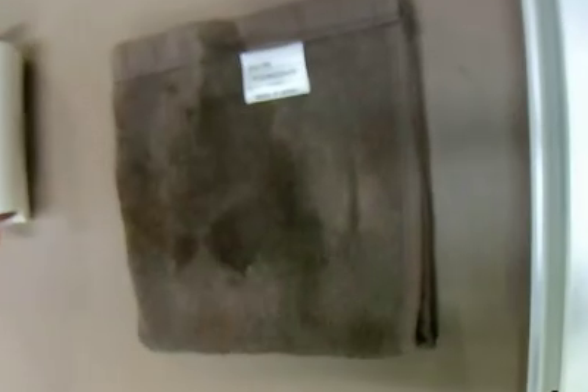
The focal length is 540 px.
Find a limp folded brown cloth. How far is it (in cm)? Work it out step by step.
Location: (278, 185)
Edge pixels: (256, 13), (292, 352)
Span in the image = sqrt((292 - 256)**2 + (352 - 13)**2) = 341 px
Actual span ~ 15.9 cm
Distance = focal length * actual span / span in the image = 540 * 15.9 / 341 = 25.2 cm
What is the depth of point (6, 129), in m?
0.25
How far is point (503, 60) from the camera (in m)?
0.22
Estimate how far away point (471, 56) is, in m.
0.22
